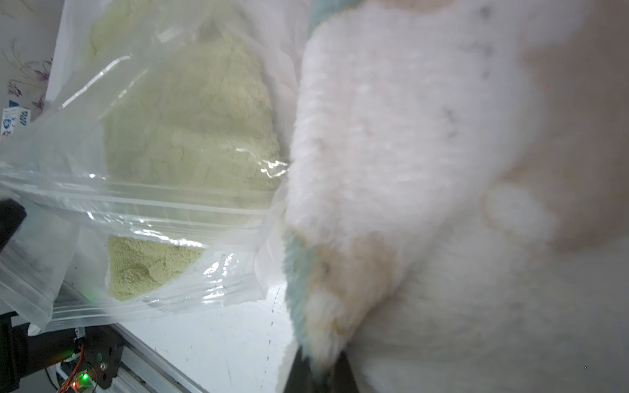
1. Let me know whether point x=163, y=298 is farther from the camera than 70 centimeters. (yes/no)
No.
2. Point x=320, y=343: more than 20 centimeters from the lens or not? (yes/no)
No.
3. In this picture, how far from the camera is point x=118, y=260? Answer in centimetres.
About 28.3 centimeters.
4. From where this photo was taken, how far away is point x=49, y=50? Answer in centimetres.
About 50.2 centimeters.
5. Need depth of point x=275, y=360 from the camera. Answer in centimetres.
About 25.8 centimeters.
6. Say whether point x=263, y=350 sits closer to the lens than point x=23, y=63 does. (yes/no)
Yes.
